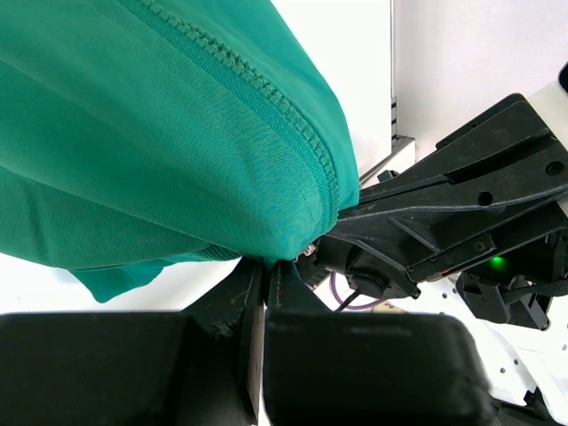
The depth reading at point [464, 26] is 525mm.
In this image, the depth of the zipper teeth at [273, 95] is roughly 97mm.
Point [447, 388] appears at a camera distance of 30mm.
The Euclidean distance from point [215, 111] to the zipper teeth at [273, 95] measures 17mm.
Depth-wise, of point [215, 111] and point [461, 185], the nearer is point [215, 111].
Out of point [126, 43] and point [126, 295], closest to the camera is point [126, 43].
